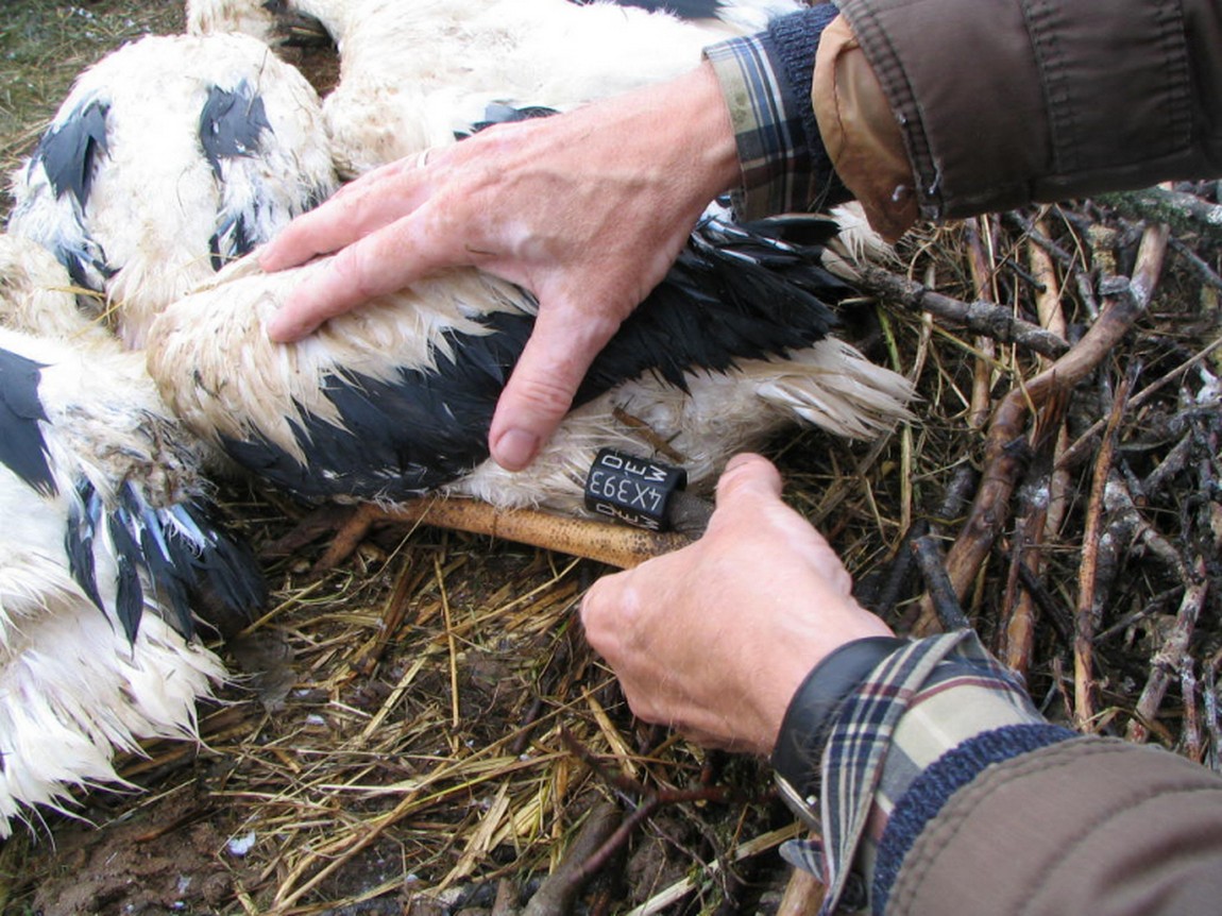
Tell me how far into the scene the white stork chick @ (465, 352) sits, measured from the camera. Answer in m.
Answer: about 0.588 metres
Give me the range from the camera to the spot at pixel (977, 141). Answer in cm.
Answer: about 50.5 centimetres
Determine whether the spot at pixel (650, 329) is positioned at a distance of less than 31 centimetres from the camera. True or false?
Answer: false
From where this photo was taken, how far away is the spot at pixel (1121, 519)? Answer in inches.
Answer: about 22.9 inches
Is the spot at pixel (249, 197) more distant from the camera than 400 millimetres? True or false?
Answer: true
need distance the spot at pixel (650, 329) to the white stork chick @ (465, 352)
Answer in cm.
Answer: about 7.1 centimetres
